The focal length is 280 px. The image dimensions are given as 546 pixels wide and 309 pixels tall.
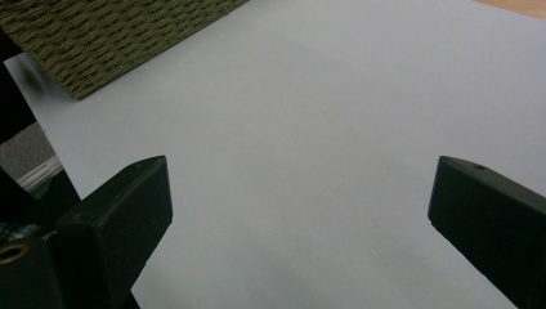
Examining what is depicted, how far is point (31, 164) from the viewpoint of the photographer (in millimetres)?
1142

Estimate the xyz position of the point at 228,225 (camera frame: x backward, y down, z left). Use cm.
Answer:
(-23.7, 6.1, 3.7)

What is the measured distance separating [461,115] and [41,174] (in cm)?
139.0

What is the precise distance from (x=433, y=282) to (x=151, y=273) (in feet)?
0.697

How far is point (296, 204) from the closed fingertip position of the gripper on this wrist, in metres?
0.134

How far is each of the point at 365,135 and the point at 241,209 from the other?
13.6 centimetres

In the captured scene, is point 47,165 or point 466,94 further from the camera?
point 47,165

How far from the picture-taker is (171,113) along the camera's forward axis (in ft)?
1.043

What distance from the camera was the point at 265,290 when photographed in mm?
207

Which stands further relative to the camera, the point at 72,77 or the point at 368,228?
the point at 72,77

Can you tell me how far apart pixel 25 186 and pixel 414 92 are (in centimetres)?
138.3

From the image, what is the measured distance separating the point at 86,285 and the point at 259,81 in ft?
0.957

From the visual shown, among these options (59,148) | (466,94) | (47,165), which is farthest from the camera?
(47,165)

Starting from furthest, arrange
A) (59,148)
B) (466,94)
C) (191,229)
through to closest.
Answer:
(59,148) > (466,94) > (191,229)

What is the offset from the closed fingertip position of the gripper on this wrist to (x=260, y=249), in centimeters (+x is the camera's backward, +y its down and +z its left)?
(-11.1, 6.9, 1.8)

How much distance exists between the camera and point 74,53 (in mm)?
319

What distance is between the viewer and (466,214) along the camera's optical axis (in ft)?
0.265

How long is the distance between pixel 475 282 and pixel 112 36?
430 mm

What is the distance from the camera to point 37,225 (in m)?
0.323

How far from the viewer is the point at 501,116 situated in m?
0.261

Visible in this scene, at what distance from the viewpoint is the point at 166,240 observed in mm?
237

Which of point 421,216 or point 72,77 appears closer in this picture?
point 421,216

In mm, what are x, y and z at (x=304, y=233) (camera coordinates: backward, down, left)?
(-226, 64, -26)

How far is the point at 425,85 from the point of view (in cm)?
29.4

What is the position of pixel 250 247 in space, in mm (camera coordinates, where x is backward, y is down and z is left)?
(-225, 76, 18)

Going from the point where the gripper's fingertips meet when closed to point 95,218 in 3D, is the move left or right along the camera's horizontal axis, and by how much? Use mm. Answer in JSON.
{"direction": "left", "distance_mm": 47}

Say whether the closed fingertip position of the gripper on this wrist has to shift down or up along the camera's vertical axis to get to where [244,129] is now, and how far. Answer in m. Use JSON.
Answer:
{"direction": "up", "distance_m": 0.032}
